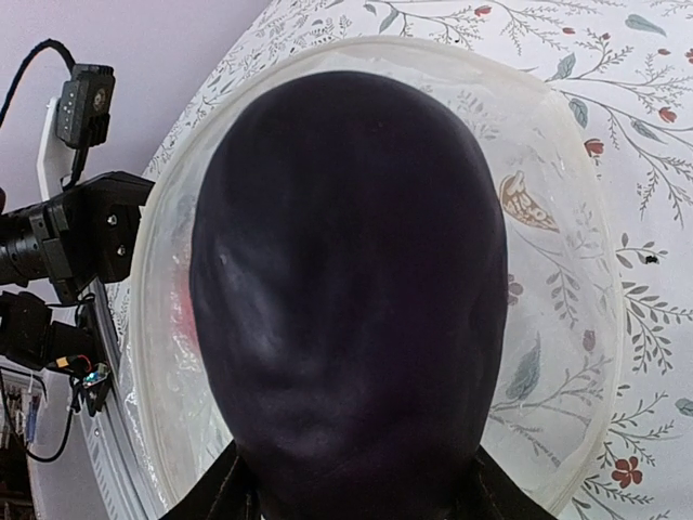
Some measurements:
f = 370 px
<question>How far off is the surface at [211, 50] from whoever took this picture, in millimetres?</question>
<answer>553 millimetres</answer>
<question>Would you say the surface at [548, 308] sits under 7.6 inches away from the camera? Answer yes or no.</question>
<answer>yes</answer>
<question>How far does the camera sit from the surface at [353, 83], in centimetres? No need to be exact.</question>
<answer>6 centimetres</answer>
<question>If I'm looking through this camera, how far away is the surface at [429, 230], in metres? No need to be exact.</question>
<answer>0.06 metres</answer>
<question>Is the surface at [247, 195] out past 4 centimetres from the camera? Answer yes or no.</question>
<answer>yes</answer>
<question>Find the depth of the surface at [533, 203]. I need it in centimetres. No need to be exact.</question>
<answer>17 centimetres</answer>
